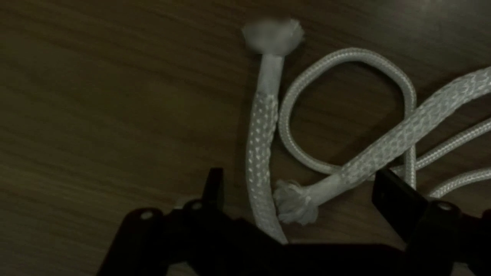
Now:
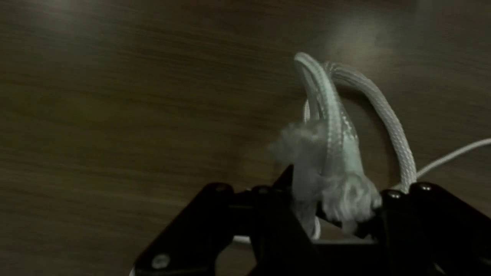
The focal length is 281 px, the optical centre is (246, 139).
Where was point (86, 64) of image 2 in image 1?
[170, 28]
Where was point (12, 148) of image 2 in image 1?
[51, 149]
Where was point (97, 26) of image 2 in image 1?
out of view
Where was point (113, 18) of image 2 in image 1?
out of view
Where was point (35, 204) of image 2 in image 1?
[85, 227]
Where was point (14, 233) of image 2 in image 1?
[59, 256]
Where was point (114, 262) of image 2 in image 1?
out of view
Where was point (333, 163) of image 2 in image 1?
moved
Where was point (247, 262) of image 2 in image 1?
out of view
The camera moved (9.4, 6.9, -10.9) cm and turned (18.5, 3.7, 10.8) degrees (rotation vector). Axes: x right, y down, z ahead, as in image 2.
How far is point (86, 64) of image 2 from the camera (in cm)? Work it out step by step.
In image 1: (170, 28)
Lens distortion: small
Corrected for the turn = (170, 28) rotated by (-18.5, -3.7, -10.8) degrees = (145, 139)
Disparity in y = 139 - 64 = 75 px
Pixels from centre = 139 - 139 = 0 px
Depth = (focal length · move down - pixels from centre · move ahead) / disparity = (281 · 6.9 - 0 · (-10.9)) / 75 = (1938.9 - 0) / 75 = 1938.9 / 75 = 25.9 cm
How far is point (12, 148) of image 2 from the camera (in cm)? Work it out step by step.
In image 1: (51, 149)
Lens distortion: small
Corrected for the turn = (51, 149) rotated by (-18.5, -3.7, -10.8) degrees = (18, 292)
Disparity in y = 292 - 148 = 144 px
Pixels from centre = 292 - 139 = 153 px
Depth = (focal length · move down - pixels from centre · move ahead) / disparity = (281 · 6.9 - 153 · (-10.9)) / 144 = (1938.9 - (-1667.7)) / 144 = 3606.6 / 144 = 25.0 cm
